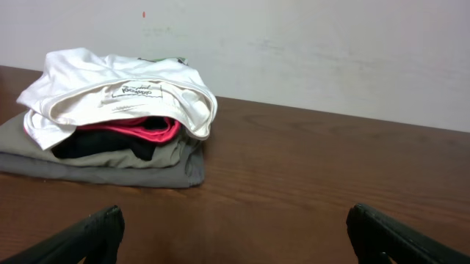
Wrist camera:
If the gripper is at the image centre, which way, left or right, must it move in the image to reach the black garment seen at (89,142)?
left
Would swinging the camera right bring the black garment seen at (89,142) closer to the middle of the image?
no
